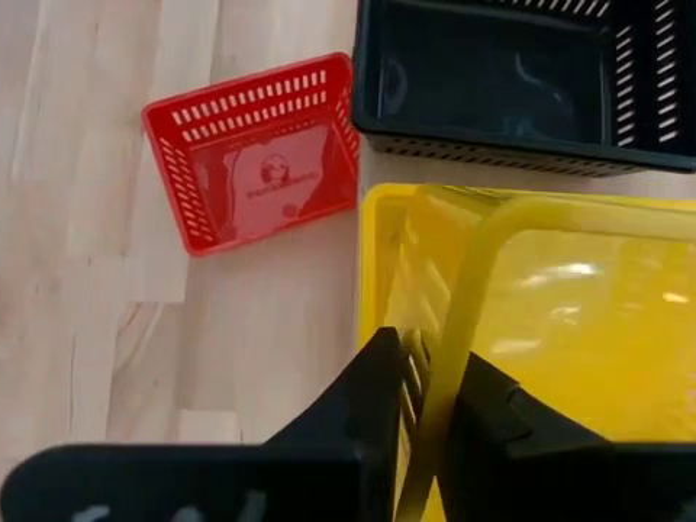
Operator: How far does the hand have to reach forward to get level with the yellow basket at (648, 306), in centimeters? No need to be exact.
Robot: Close to 5 cm.
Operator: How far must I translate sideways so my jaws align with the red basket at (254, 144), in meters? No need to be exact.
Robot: I'd say 0.10 m left.
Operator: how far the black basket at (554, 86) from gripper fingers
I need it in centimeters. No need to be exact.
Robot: roughly 21 cm
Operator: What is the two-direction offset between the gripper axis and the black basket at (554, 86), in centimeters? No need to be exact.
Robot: You'd move 9 cm right and 6 cm up.
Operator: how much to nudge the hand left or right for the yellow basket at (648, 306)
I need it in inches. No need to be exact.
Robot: 3 in right, more or less.
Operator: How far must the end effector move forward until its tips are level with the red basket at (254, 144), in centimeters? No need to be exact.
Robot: Still 30 cm.
